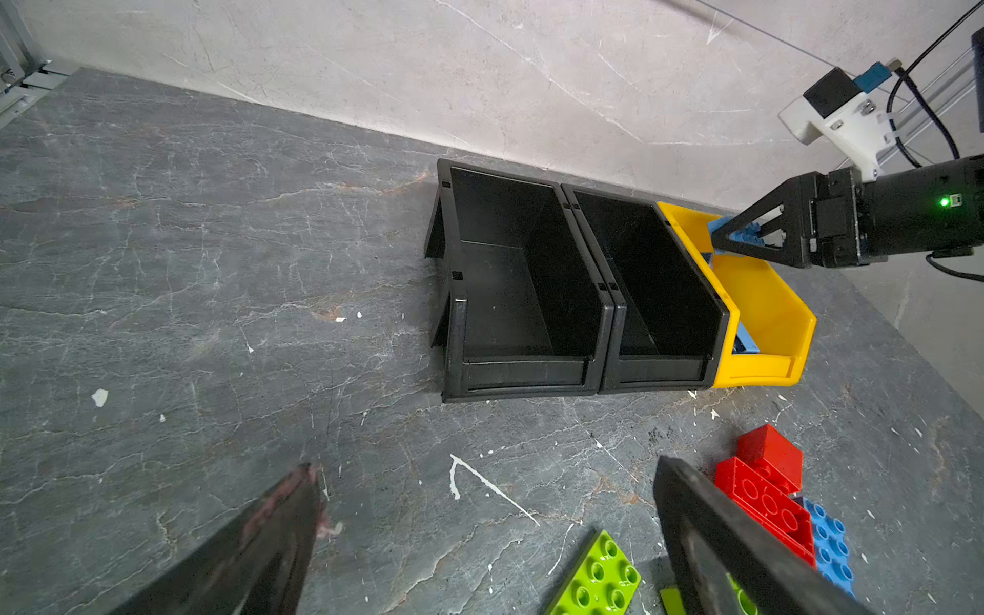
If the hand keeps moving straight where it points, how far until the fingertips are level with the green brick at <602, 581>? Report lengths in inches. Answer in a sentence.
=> Measured along the approach axis, the fingertips are short of the green brick at <602, 581> by 1.9 inches.
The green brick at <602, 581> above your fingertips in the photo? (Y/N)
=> N.
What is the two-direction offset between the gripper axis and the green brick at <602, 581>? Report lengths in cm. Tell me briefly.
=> Move the gripper 6.7 centimetres right and 14.8 centimetres down.
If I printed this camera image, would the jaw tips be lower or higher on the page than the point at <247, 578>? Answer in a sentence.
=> The jaw tips are higher in the camera image.
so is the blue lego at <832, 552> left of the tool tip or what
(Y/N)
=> N
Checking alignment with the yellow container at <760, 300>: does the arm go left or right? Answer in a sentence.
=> To reach the yellow container at <760, 300>, the hand has to go right.
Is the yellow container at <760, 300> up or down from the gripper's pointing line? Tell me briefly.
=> It's down in the gripper's frame.
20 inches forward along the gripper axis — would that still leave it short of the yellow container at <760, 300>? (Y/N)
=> N
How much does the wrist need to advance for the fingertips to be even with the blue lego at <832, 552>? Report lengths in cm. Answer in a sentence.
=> Counting only the direction the gripper points, the blue lego at <832, 552> is ahead of the jaw tips by 8.2 centimetres.
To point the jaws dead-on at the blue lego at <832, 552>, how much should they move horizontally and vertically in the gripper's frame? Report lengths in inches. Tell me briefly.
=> It's 9.9 inches right and 7.4 inches down.
